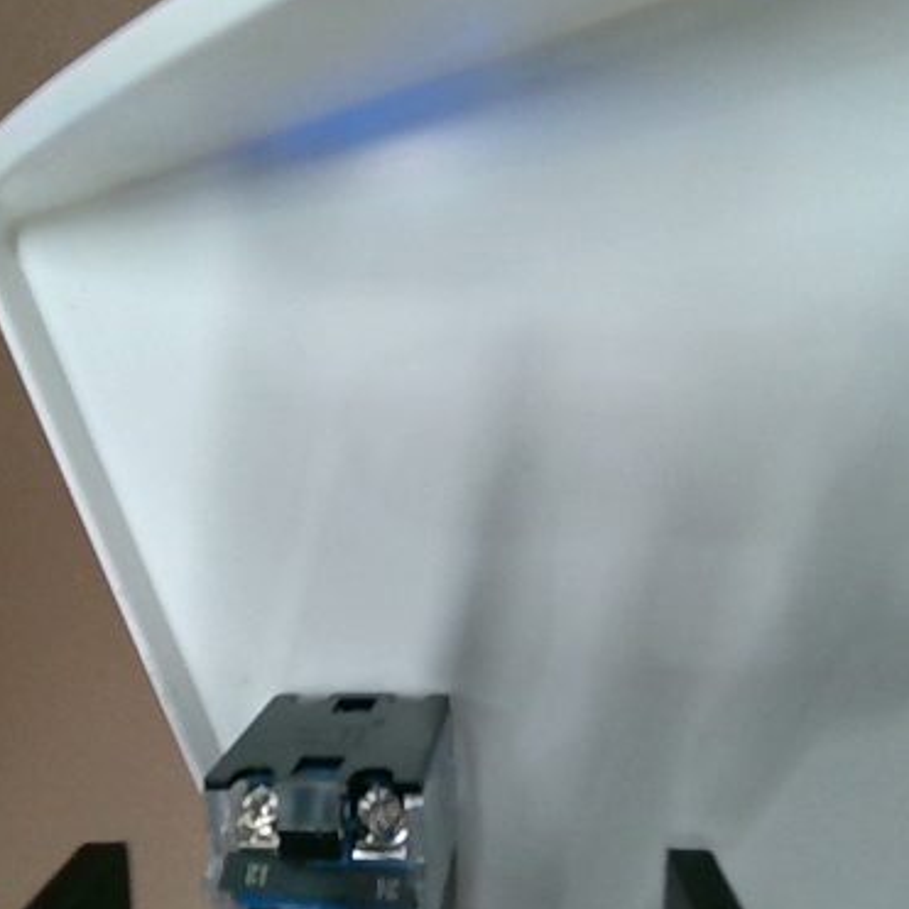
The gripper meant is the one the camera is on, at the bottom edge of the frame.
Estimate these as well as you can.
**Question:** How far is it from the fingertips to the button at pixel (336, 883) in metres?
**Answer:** The button at pixel (336, 883) lies roughly 0.035 meters from the fingertips.

